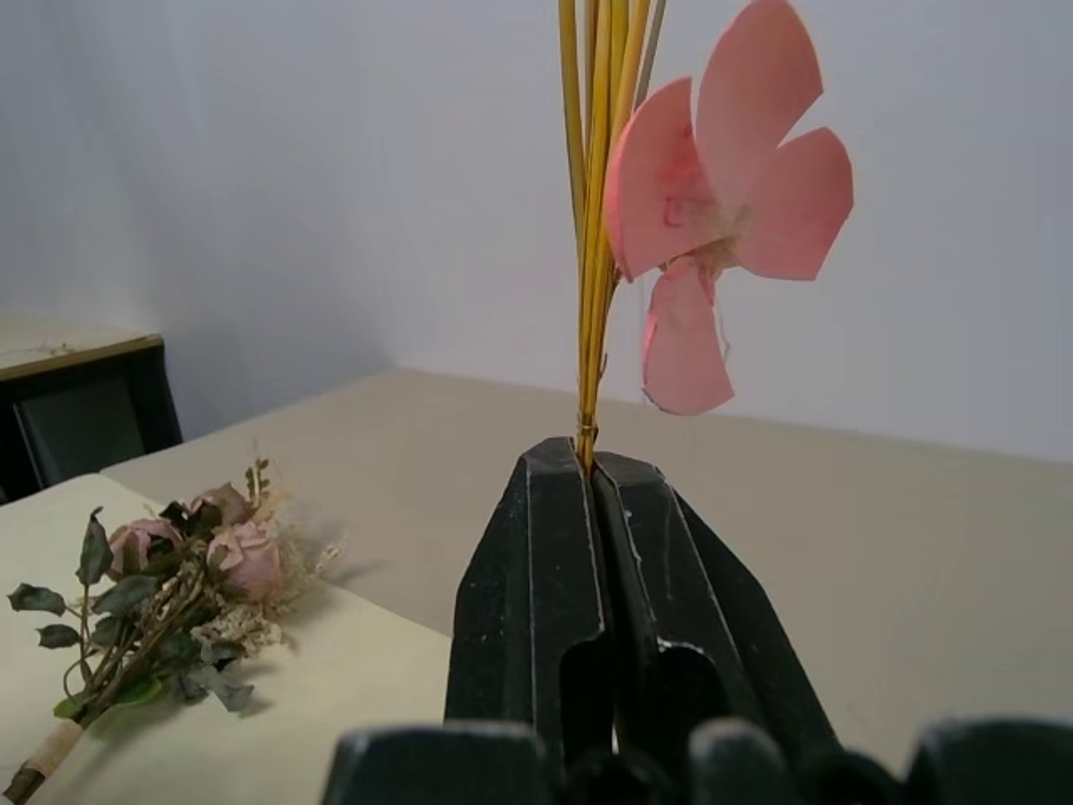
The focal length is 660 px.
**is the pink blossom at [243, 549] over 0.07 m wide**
Nope.

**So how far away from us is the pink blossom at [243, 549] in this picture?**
Roughly 38.3 cm.

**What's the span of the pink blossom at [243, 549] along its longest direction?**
Roughly 4.6 cm.

